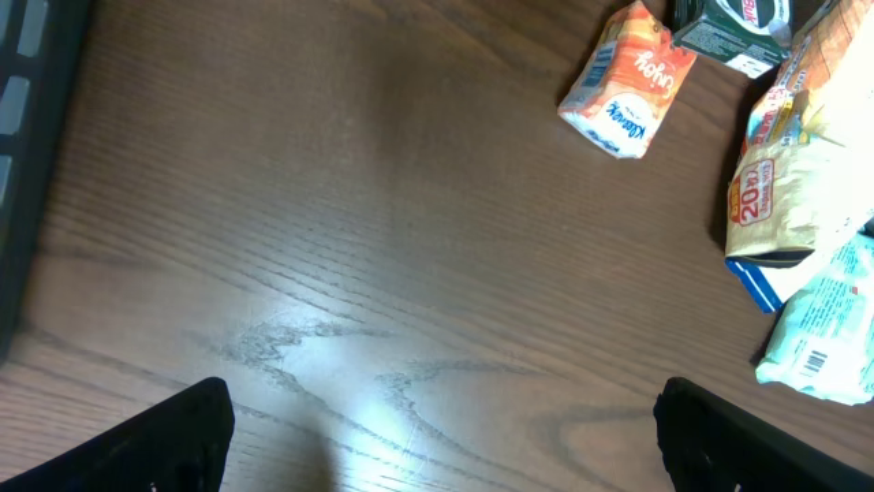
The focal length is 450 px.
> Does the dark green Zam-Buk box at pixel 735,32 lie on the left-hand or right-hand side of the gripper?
right
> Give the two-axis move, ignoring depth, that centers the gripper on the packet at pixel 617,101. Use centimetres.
right 9.8 centimetres; up 3.7 centimetres
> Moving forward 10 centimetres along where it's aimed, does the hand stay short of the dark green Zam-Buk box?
yes
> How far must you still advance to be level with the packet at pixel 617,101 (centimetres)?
18.4 centimetres
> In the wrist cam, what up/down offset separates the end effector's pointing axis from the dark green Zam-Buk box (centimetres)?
up 7.2 centimetres
